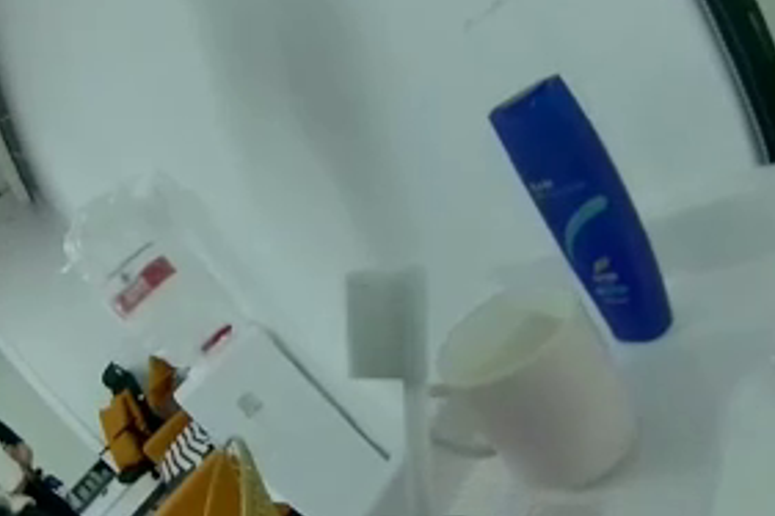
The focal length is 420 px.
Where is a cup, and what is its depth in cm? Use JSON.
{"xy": [528, 362], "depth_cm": 17.6}
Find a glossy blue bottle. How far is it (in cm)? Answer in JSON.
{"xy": [564, 166], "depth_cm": 21.7}
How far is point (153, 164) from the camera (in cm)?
82.7
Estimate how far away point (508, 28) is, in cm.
27.3
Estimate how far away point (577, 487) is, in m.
0.206
